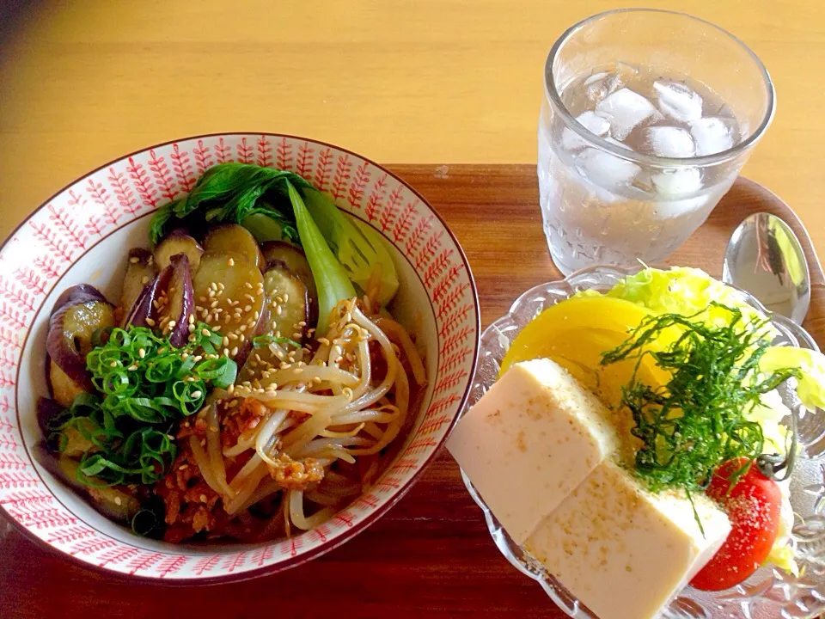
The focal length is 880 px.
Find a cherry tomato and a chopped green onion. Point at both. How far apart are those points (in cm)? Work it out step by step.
Cherry tomato: at (745, 525), depth ≈ 27.4 cm
Chopped green onion: at (138, 402), depth ≈ 27.1 cm
Difference in the image plane ≈ 19.2 cm
Depth difference = 27.4 − 27.1 = 0.3 cm
Total distance = √(difference in the image plane² + depth difference²) = √(19.2² + 0.3²) = 19.2 cm
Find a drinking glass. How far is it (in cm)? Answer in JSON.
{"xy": [644, 132], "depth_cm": 33.9}
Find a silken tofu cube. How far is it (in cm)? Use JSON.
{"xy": [531, 443], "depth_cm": 26.8}
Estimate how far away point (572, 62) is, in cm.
35.5
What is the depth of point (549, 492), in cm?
26.4
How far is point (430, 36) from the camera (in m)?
0.472
